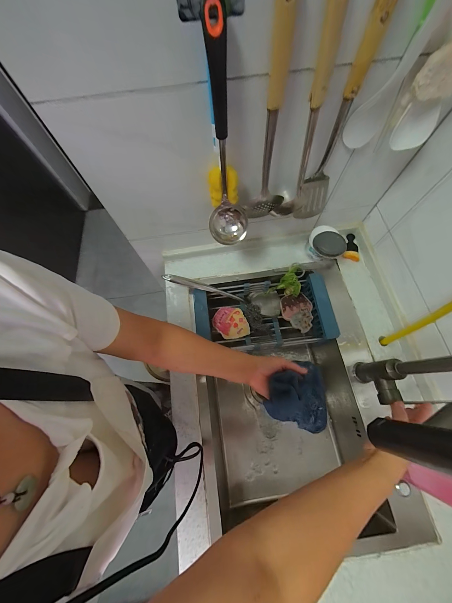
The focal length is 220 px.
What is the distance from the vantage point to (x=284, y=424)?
681 mm

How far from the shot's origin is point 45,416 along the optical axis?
0.191m

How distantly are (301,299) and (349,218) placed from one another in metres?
0.267

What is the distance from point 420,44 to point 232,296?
55.3 centimetres

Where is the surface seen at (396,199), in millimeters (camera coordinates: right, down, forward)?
(415, -248, 539)

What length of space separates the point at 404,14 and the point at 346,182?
25.5cm

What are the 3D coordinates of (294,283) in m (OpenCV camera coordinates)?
(0.192, -0.050, 0.623)

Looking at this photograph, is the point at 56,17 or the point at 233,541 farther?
the point at 56,17

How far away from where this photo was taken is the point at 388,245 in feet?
1.926

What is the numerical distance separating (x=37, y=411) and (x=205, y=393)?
64.8 centimetres

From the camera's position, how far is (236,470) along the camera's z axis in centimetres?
65.3

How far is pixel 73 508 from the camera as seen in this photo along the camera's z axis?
175mm

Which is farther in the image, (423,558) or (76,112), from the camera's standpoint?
(423,558)

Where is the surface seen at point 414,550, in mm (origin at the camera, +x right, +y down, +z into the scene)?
(367, 485, 431)

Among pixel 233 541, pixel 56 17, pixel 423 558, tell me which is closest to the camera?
pixel 233 541

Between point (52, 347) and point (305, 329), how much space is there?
59.2 cm

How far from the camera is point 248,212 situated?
1.709ft

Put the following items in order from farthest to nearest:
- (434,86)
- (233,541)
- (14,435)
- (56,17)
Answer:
(434,86) > (56,17) > (233,541) > (14,435)

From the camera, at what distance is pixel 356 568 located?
432mm

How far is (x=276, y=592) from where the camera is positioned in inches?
8.03

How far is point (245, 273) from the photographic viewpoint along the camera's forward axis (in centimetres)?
66.4

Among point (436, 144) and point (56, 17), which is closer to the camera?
point (56, 17)

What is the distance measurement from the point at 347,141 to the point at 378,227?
0.960 ft
